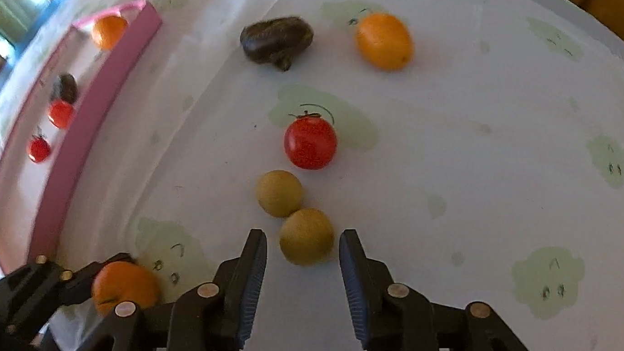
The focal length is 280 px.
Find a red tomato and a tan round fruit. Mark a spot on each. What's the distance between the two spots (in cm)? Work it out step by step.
Red tomato: at (309, 141), depth: about 14.0 cm
Tan round fruit: at (307, 231), depth: about 12.4 cm
Gap across the image: about 4.2 cm
Depth gap = 14.0 - 12.4 = 1.6 cm
Straight-line distance = sqrt(gap across the image^2 + depth gap^2) = sqrt(4.2^2 + 1.6^2) = 4.5 cm
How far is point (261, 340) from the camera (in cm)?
12.3
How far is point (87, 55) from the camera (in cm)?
24.7
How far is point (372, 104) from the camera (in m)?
0.163
